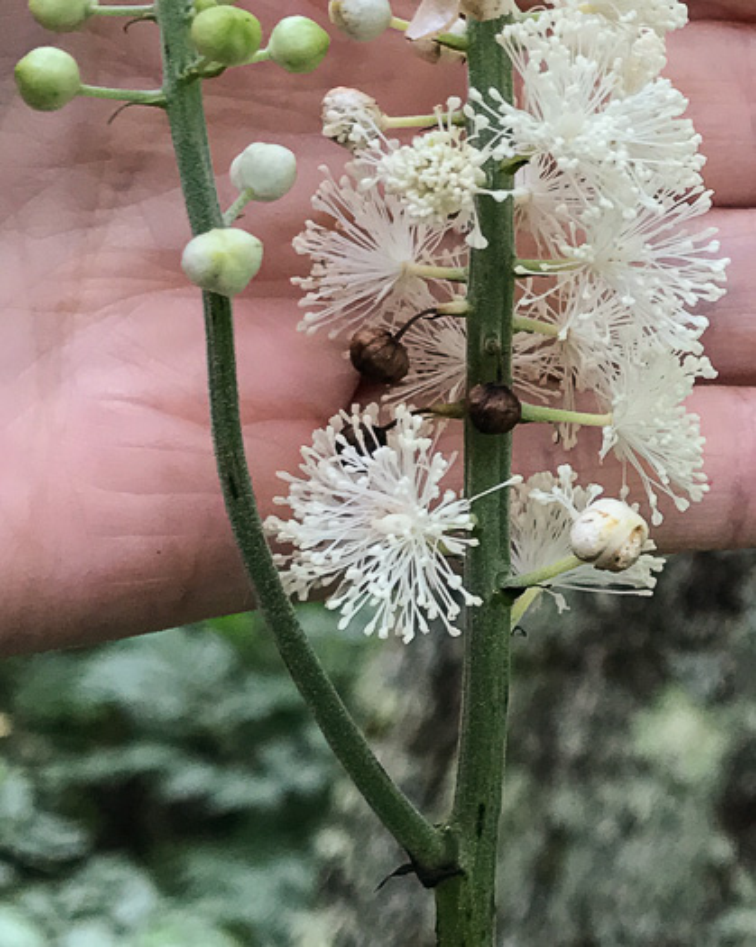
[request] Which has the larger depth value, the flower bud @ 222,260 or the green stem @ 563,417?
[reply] the green stem
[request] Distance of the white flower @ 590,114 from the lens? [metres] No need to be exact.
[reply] 0.17 m
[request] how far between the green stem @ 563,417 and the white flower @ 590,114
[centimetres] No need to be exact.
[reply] 3 cm
